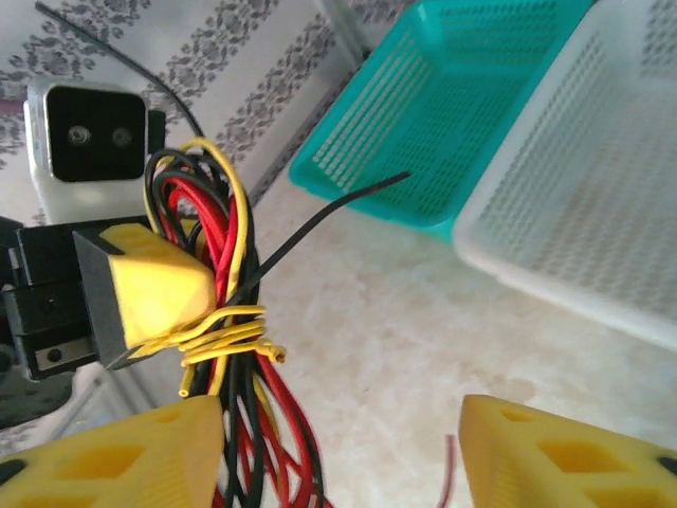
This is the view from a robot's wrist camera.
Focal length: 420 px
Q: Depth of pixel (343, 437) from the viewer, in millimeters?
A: 453 millimeters
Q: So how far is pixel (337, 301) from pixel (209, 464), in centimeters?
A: 46.5 centimeters
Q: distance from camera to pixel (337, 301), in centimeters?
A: 54.9 centimeters
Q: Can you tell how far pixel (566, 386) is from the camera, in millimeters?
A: 372 millimeters
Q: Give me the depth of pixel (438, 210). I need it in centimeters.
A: 53.3 centimeters
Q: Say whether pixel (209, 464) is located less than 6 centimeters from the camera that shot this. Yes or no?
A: No
